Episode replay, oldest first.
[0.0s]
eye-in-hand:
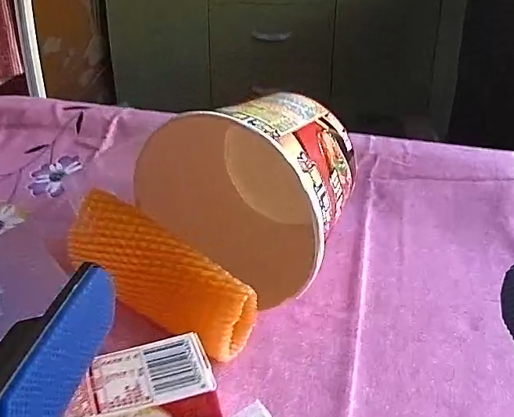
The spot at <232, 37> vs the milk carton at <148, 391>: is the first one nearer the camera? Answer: no
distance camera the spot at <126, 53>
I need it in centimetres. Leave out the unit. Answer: 175.0
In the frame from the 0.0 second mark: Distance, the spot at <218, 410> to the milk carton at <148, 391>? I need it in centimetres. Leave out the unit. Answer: 3.3
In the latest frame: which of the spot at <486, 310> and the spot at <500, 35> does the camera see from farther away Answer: spot at <500, 35>
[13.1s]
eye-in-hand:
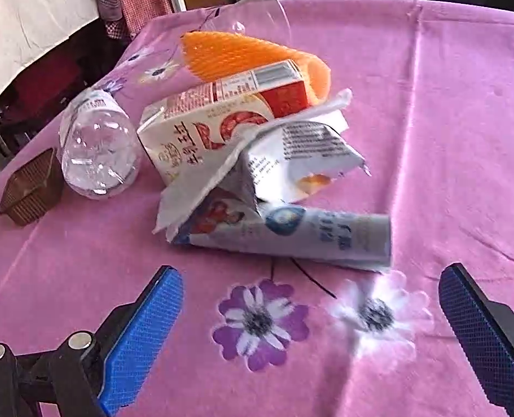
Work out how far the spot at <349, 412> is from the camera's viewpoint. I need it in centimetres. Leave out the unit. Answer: 12.0
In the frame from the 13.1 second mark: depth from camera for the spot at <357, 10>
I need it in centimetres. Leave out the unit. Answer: 37.3
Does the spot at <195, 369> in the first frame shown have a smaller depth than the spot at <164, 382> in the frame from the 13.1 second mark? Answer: no
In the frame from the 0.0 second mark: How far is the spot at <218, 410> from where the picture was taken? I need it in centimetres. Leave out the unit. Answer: 20.8
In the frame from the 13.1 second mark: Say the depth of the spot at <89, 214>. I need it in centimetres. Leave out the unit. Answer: 24.6
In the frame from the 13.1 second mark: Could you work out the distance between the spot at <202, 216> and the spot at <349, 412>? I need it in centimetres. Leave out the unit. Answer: 12.7
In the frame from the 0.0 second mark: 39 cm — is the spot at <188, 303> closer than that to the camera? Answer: yes
